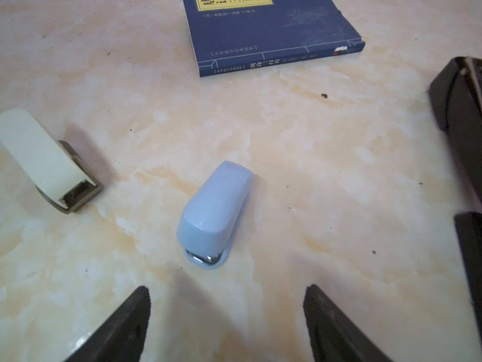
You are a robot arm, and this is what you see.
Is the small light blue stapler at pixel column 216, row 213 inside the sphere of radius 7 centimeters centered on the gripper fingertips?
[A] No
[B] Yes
[B]
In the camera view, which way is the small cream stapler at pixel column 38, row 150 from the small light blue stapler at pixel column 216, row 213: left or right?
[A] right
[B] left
[B]
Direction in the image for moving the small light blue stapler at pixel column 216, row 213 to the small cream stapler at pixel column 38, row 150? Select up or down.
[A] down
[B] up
[B]
